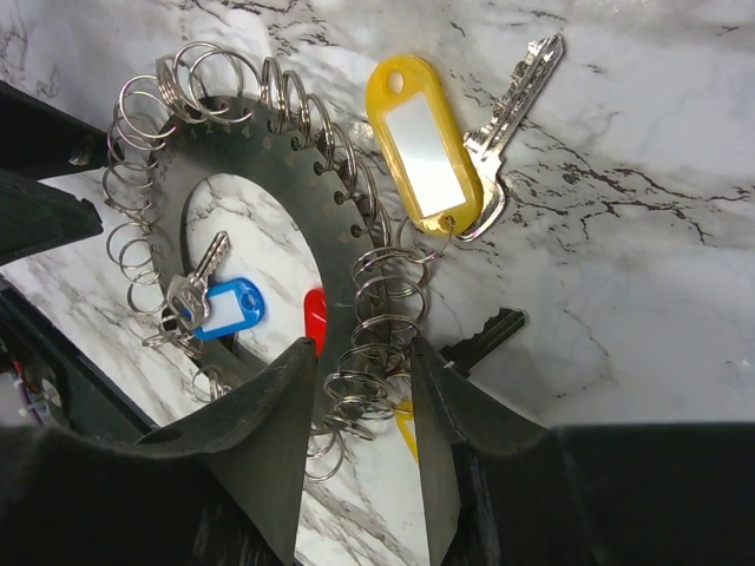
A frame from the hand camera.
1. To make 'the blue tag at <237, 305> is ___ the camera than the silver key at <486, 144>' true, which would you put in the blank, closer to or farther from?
farther from
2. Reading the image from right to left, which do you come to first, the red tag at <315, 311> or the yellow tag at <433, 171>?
the yellow tag
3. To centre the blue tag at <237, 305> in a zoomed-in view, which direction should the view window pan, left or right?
left
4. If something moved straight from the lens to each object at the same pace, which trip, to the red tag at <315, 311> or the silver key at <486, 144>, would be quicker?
the silver key
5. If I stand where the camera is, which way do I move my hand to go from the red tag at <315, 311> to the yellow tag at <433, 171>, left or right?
right
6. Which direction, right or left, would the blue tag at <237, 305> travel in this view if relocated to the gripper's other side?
right
